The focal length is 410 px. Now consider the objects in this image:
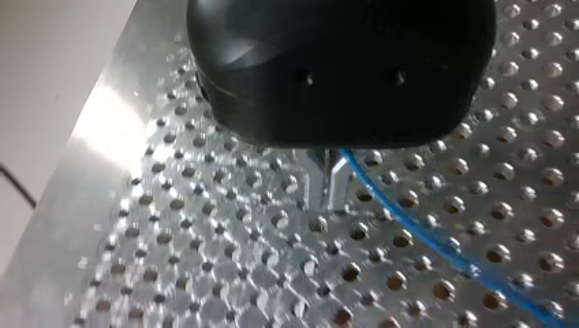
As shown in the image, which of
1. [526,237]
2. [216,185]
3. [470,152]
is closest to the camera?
[526,237]

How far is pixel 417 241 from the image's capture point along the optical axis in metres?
0.194

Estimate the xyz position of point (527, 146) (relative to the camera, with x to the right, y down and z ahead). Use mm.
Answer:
(111, -14, 198)

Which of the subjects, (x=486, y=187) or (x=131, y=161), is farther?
(x=131, y=161)

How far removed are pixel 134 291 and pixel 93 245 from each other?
0.134ft

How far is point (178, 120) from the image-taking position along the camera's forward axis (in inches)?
10.07

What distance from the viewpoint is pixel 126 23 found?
0.303 metres

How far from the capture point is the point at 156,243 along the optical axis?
0.741 feet

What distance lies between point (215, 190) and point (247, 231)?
3.2cm

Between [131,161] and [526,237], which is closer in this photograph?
[526,237]

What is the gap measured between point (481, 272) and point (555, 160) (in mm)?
64

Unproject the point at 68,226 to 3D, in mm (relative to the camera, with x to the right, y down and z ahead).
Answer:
(-132, 29, 245)

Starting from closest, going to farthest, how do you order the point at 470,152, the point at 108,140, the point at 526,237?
the point at 526,237, the point at 470,152, the point at 108,140

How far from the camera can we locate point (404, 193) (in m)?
0.204

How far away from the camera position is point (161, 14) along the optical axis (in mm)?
298

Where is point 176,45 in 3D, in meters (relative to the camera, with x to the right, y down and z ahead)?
(-0.079, -0.089, 0.282)

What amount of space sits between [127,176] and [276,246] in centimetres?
10.4

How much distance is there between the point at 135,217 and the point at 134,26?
0.149 meters

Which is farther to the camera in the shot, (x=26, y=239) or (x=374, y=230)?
(x=26, y=239)

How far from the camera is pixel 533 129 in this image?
200 mm

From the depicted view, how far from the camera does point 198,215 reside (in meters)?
0.227

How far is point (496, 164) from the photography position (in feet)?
0.651
